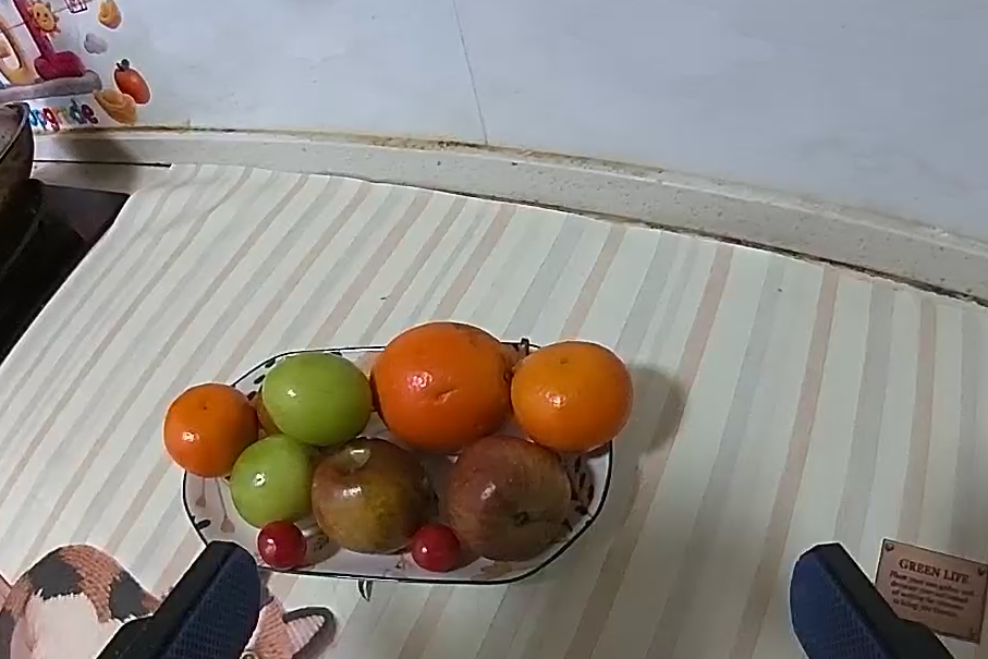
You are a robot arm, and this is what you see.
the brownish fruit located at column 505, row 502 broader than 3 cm Yep.
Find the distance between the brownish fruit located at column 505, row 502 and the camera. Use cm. About 32.6 cm.
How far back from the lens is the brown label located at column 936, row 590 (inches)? About 12.4 in.
